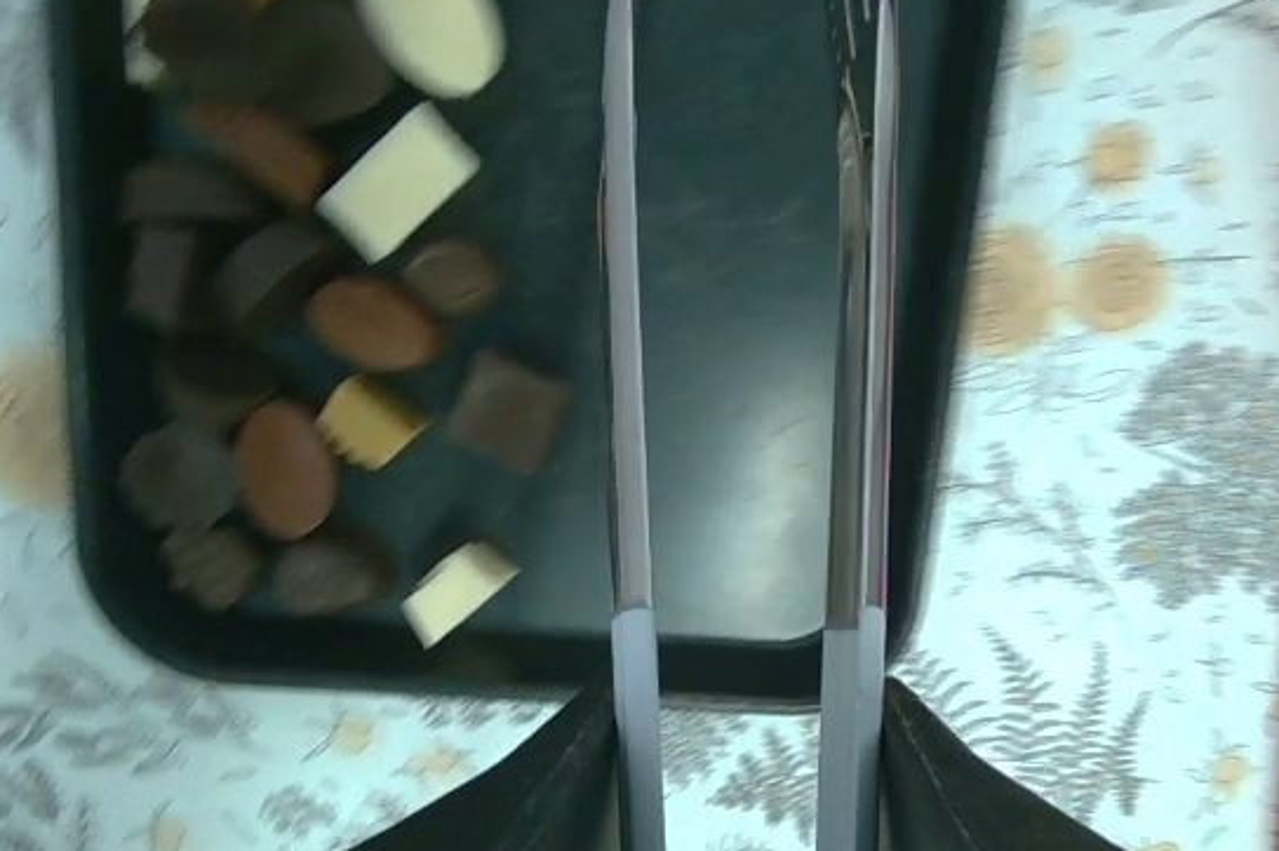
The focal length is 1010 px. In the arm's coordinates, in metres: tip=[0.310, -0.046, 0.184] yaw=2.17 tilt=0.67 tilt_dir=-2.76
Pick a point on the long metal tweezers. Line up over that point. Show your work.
Long metal tweezers: pixel (633, 626)
Spot straight below the gripper: (666, 504)
Offset right in the picture ~ -0.018 m
Offset up in the picture ~ 0.017 m (measured parallel to the ground, though from here the point appears below the landing spot)
Picture right, in the arm's axes = (cos(yaw), sin(yaw)) = (cos(2.17), sin(2.17)) = (-0.564, 0.826)
Picture up, in the arm's axes = (-sin(yaw), cos(yaw)) = (-0.826, -0.564)
Move = offset right * picture right + offset up * picture up = -0.018 * (-0.564, 0.826) + 0.017 * (-0.826, -0.564) = (-0.004, -0.024) m
Goal = tip + move = (0.310, -0.046) + (-0.004, -0.024) = (0.306, -0.070) m
Distance to move = sqrt((-0.004)**2 + (-0.024)**2) = 0.024 m
Lined up before moving (within 0.02 m)? 0.024 >= 0.02, so no
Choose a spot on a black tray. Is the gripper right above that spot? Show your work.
Black tray: pixel (737, 78)
Spot straight below the gripper: (666, 504)
Offset right in the picture ~ 0.021 m
Offset up in the picture ~ 0.123 m
Picture right, in the arm's axes = (cos(yaw), sin(yaw)) = (cos(2.17), sin(2.17)) = (-0.564, 0.826)
Picture up, in the arm's axes = (-sin(yaw), cos(yaw)) = (-0.826, -0.564)
Move = offset right * picture right + offset up * picture up = 0.021 * (-0.564, 0.826) + 0.123 * (-0.826, -0.564) = (-0.113, -0.052) m
Goal = tip + move = (0.310, -0.046) + (-0.113, -0.052) = (0.197, -0.098) m
Distance to move = sqrt((-0.113)**2 + (-0.052)**2) = 0.124 m
Lined up (within 0.02 m)? 0.124 >= 0.02, so no
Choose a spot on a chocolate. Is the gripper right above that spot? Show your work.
Chocolate: pixel (370, 325)
Spot straight below the gripper: (666, 504)
Offset right in the picture ~ -0.081 m
Offset up in the picture ~ 0.054 m
Picture right, in the arm's axes = (cos(yaw), sin(yaw)) = (cos(2.17), sin(2.17)) = (-0.564, 0.826)
Picture up, in the arm's axes = (-sin(yaw), cos(yaw)) = (-0.826, -0.564)
Move = offset right * picture right + offset up * picture up = -0.081 * (-0.564, 0.826) + 0.054 * (-0.826, -0.564) = (0.001, -0.097) m
Goal = tip + move = (0.310, -0.046) + (0.001, -0.097) = (0.311, -0.143) m
Distance to move = sqrt(0.001**2 + (-0.097)**2) = 0.097 m
Lined up (within 0.02 m)? 0.097 >= 0.02, so no
